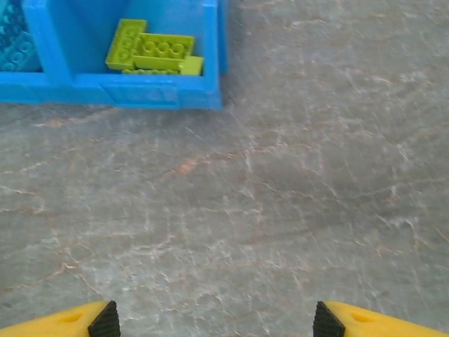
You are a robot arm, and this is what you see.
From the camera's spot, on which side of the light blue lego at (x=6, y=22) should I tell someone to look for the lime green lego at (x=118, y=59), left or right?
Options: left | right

right

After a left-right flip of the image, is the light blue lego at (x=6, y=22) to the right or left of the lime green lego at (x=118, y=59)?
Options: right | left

right

